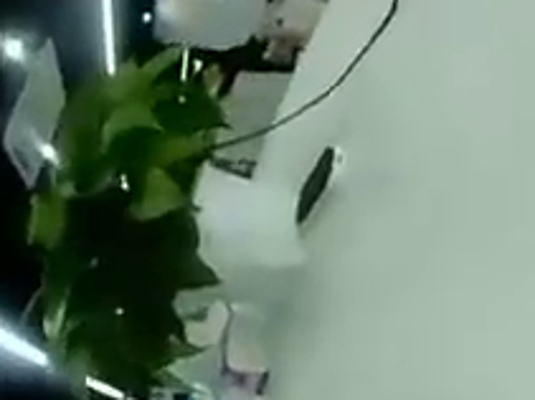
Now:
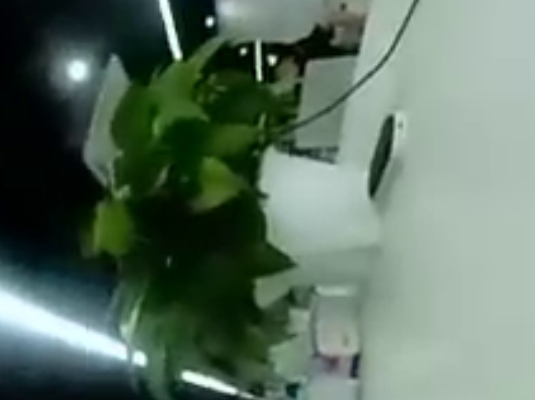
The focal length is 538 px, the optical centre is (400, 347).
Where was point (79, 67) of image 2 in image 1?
[14, 47]
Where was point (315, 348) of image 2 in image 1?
[225, 363]
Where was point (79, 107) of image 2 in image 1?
[7, 89]
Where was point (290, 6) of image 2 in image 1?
[229, 14]
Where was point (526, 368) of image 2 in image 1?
[454, 397]
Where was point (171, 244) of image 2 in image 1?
[98, 246]
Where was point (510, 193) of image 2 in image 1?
[451, 242]
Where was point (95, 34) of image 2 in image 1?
[35, 17]
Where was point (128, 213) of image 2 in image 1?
[64, 211]
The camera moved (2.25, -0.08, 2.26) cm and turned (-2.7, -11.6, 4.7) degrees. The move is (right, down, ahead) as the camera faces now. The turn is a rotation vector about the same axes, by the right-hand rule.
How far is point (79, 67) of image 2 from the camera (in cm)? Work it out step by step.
In image 1: (14, 47)
Lens distortion: too large to triangulate
Depth ~ 309.4 cm
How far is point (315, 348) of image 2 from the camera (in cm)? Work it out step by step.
In image 1: (225, 363)
Lens distortion: too large to triangulate
Depth ~ 65.3 cm
